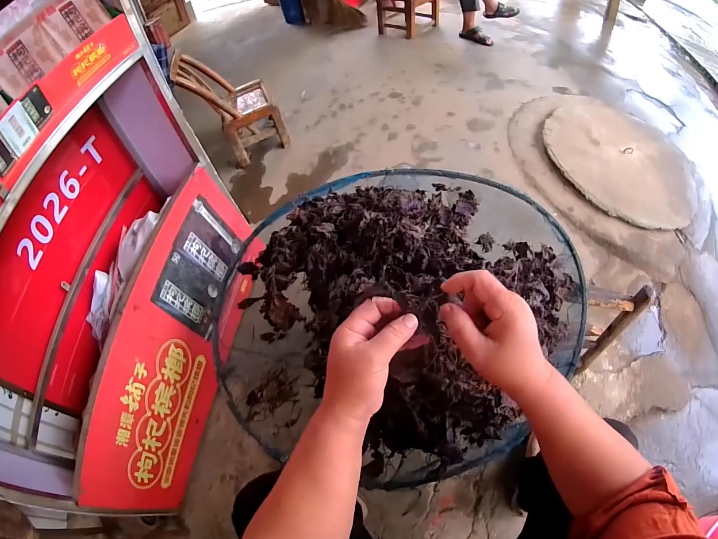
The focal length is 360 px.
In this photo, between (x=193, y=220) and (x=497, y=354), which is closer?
(x=497, y=354)

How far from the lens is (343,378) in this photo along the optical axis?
32.3 centimetres

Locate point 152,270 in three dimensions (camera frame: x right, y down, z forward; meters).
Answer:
(-0.490, 0.006, 0.736)

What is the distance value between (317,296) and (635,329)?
3.323 ft

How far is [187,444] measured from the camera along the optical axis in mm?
815

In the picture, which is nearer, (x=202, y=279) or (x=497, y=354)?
(x=497, y=354)

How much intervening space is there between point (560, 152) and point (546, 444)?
1.304 meters

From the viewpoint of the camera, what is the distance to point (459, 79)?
1.655 m

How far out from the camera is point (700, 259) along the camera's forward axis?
949 millimetres

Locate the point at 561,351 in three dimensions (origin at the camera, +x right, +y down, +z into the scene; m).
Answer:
(0.331, 0.141, 0.508)

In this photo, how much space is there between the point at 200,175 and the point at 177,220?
0.478 ft

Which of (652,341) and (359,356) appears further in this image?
(652,341)

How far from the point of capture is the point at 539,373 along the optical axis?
0.299 m

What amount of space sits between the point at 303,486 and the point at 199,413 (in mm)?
722

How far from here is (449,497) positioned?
741 millimetres

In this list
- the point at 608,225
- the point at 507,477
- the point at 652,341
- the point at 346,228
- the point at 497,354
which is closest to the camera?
the point at 497,354

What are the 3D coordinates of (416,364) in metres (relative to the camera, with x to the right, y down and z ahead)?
(0.076, 0.128, 0.462)

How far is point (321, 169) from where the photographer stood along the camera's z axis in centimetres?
135.7

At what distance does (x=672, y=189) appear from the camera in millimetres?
1058

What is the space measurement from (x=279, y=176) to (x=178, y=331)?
781 millimetres

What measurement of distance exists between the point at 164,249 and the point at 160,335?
20.6 centimetres

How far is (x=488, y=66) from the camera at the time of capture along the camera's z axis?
68.86 inches

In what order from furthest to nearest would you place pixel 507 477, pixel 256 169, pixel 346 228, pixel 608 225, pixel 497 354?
pixel 256 169, pixel 608 225, pixel 507 477, pixel 346 228, pixel 497 354
